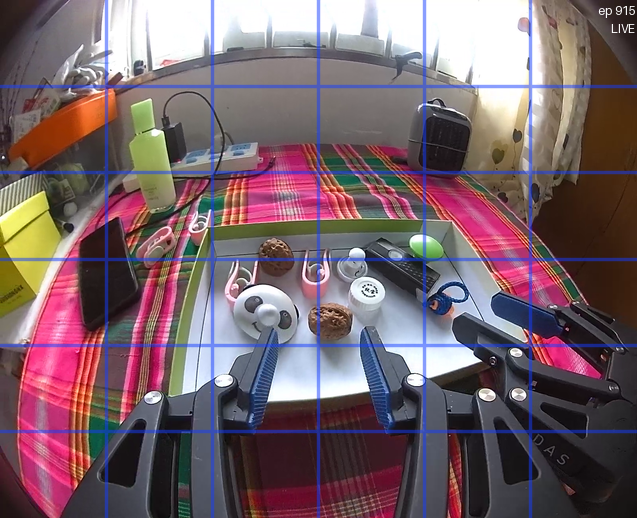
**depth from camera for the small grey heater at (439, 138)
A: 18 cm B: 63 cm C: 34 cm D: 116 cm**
C

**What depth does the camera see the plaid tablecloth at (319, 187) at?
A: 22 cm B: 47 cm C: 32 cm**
C

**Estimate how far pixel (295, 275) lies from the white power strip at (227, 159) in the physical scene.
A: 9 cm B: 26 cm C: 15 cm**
B

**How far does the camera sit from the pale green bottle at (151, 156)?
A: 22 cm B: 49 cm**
A

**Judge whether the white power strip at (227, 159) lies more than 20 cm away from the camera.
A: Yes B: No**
A

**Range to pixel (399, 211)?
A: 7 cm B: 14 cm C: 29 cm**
C

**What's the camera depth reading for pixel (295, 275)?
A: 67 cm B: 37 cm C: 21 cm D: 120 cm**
C

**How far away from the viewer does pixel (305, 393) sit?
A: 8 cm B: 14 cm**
B

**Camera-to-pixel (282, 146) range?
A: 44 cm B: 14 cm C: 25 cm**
A

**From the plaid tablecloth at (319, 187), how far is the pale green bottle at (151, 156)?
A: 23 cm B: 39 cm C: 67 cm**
A

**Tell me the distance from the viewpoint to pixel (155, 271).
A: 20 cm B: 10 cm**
A

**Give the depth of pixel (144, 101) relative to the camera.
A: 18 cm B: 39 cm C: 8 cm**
A

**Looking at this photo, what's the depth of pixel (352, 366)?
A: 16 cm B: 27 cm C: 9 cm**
A

